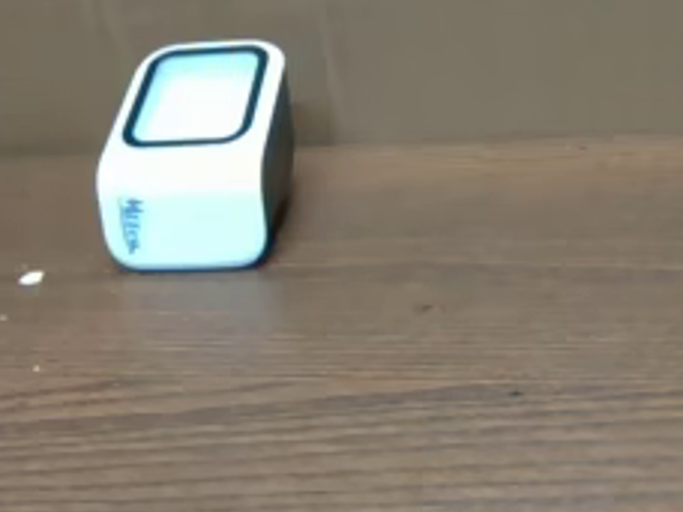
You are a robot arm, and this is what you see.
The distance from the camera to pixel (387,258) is 20.3 inches.
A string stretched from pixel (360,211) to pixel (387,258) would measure 2.4 inches.
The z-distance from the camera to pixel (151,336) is 18.9 inches.
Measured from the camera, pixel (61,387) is 17.8 inches away.
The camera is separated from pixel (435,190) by 22.8 inches.
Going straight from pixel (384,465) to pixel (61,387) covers 6.4 inches.
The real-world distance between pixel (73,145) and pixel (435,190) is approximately 11.1 inches.
